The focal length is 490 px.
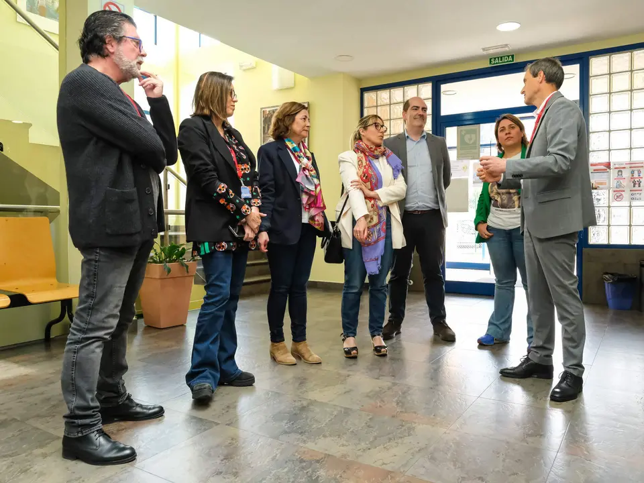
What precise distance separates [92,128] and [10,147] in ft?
8.50

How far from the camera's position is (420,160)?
346 centimetres

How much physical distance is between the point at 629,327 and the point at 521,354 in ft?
4.72

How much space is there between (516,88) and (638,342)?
11.3ft

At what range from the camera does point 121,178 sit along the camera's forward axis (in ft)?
5.66

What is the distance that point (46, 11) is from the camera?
13.3ft

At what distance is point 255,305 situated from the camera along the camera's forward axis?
16.4 feet

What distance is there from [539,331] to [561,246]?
1.66ft

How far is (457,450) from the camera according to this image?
1783mm

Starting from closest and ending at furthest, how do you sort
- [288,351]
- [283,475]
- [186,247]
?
[283,475], [288,351], [186,247]

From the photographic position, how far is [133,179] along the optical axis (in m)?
1.78

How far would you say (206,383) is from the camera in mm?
2262

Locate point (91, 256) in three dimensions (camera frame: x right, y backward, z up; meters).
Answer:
(-0.79, -1.69, -0.05)

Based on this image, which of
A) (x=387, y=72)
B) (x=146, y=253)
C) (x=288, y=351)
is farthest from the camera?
(x=387, y=72)

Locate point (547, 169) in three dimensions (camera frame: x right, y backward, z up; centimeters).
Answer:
(103, -225, 33)

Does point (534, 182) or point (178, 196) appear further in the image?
point (178, 196)

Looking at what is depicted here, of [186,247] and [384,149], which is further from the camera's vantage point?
[186,247]

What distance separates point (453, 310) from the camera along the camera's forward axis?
476 centimetres

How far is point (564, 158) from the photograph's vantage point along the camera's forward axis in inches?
89.1

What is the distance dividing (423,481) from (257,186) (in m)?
1.56

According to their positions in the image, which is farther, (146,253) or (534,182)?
(534,182)

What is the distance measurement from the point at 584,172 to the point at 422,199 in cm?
119

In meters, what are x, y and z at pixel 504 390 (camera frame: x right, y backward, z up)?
(0.90, -2.45, -0.74)
